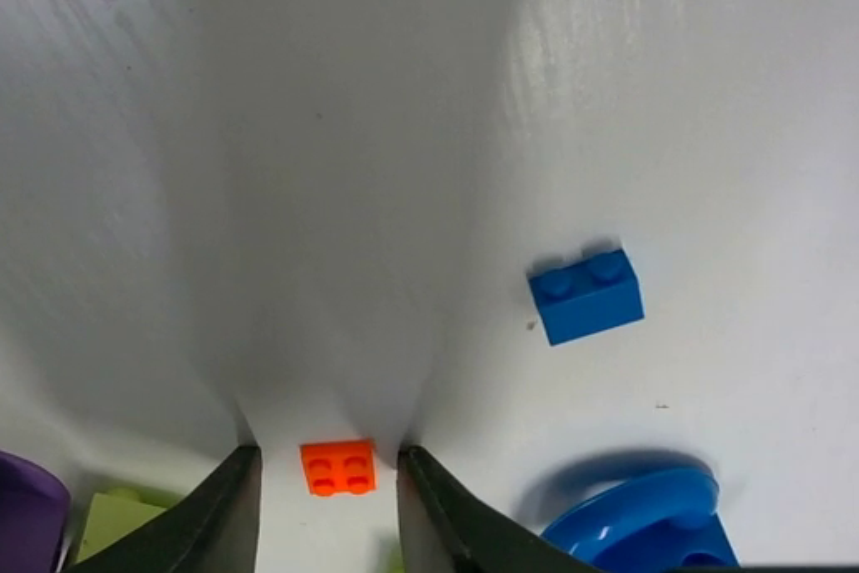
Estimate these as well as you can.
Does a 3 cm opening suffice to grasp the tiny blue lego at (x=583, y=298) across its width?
Yep.

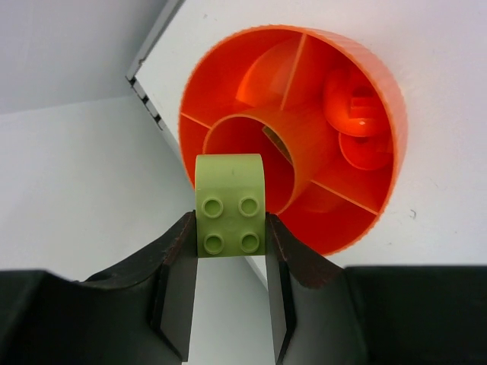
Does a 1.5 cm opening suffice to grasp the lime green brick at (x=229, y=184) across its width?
Nope.

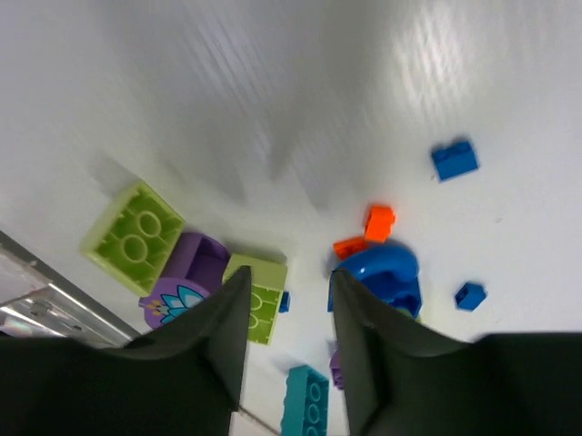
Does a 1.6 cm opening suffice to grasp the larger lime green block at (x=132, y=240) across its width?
Nope.

